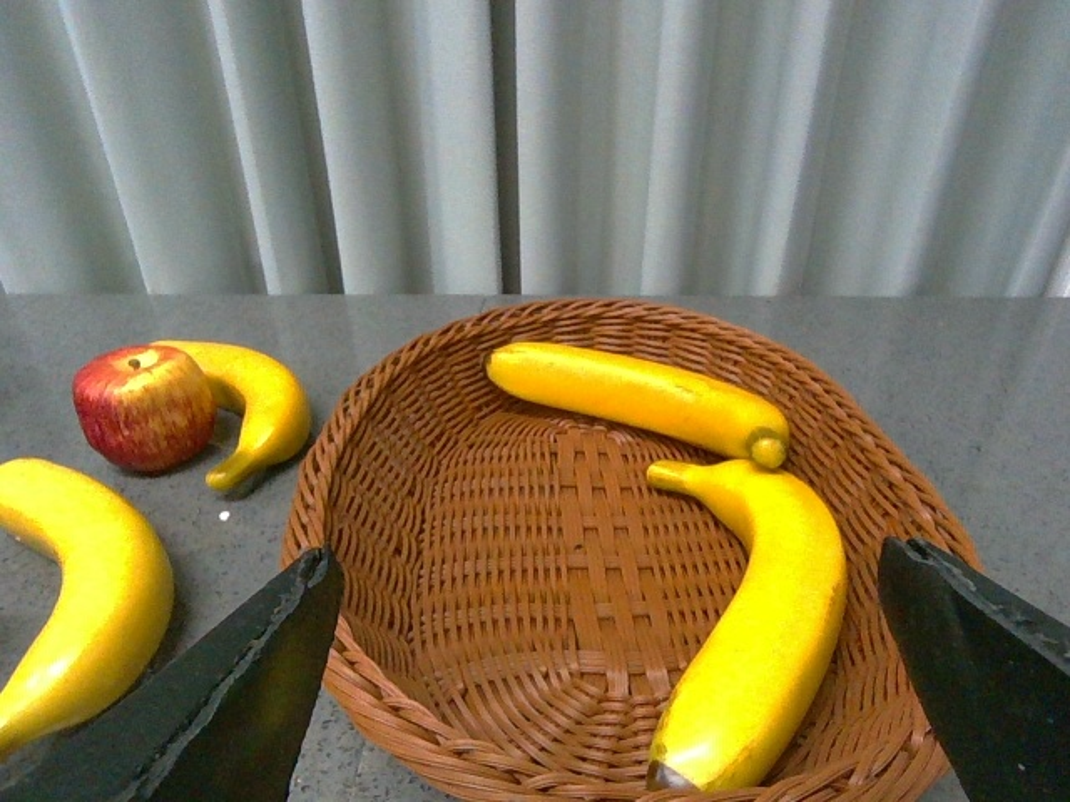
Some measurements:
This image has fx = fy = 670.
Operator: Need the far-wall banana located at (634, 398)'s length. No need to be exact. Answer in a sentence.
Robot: Measured along its longest side, the far-wall banana located at (634, 398) is about 18 cm.
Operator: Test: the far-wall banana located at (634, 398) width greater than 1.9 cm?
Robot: yes
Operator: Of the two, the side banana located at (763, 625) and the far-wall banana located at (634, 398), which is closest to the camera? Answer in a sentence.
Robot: Of the far-wall banana located at (634, 398) and the side banana located at (763, 625), the one nearer the lens is the side banana.
